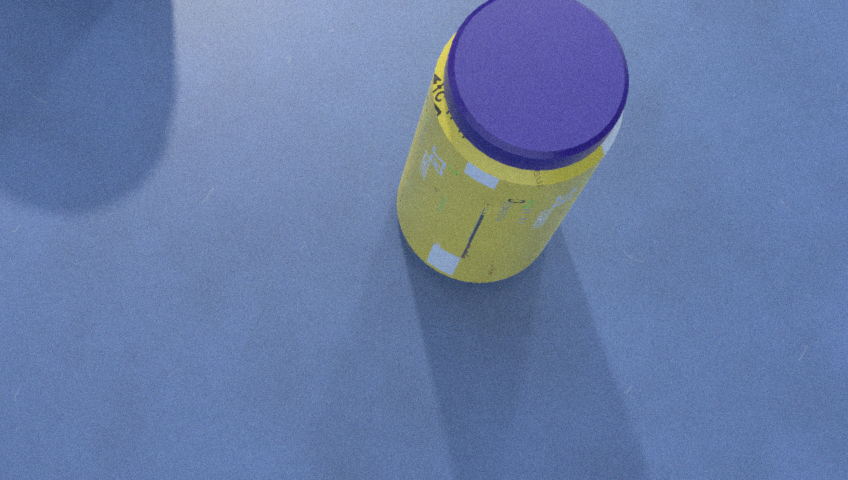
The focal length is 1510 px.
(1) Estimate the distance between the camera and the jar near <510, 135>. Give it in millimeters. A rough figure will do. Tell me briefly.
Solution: I'd estimate 498 mm.
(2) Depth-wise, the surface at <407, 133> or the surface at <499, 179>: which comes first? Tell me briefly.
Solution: The nearer one is the surface at <499, 179>.
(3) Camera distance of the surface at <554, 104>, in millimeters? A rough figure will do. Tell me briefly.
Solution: It's 503 mm away.
